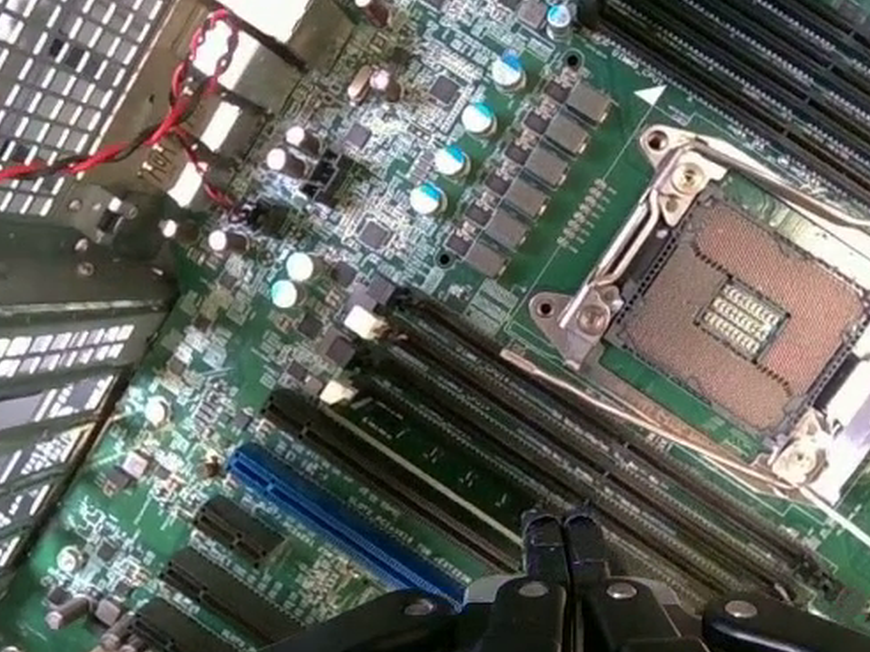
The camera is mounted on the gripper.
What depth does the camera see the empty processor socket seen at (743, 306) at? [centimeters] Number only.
19.5
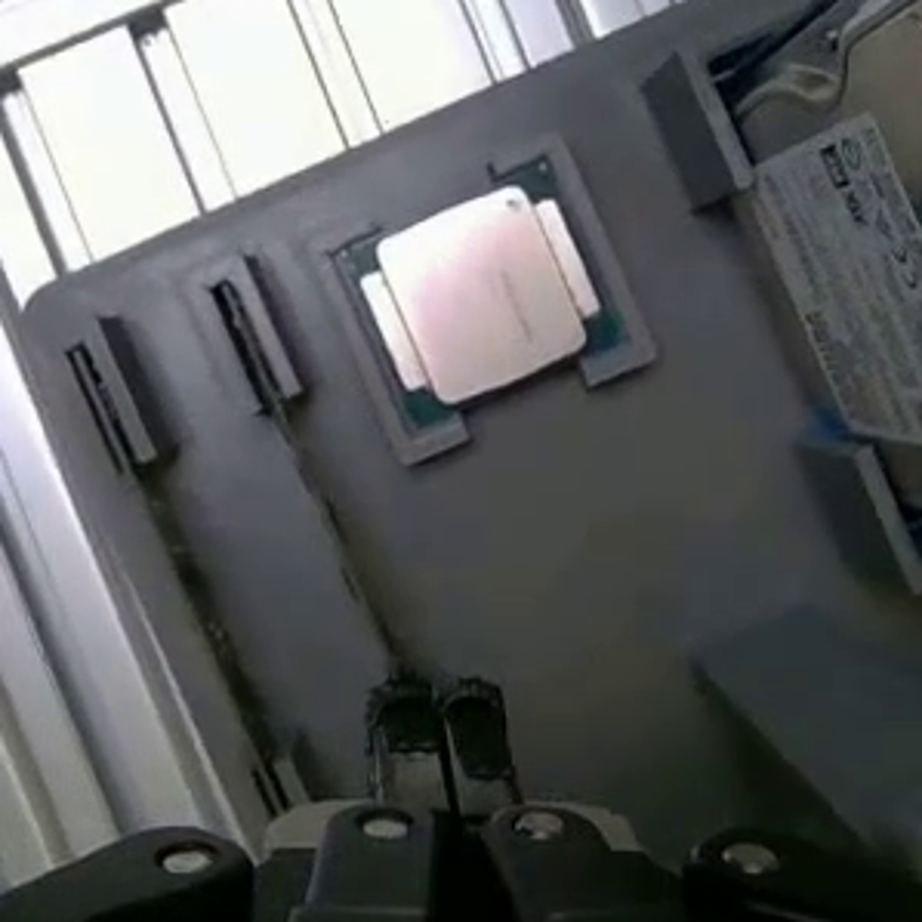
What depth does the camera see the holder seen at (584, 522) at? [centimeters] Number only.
28.9
